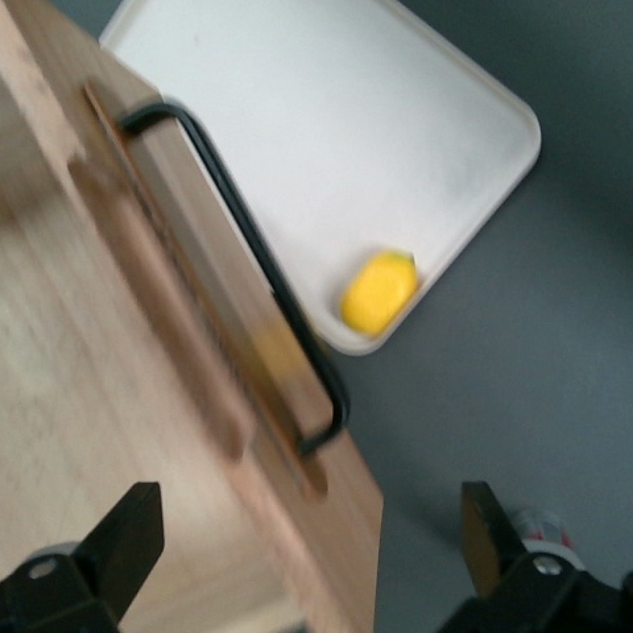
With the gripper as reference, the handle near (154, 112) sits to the left.
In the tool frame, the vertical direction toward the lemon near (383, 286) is up.
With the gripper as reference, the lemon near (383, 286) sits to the right.
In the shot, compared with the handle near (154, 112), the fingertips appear lower.
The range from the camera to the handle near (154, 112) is 199 mm.
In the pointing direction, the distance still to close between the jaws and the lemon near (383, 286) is 280 mm.
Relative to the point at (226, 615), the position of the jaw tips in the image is higher.
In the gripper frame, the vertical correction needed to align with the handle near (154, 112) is 127 mm up.
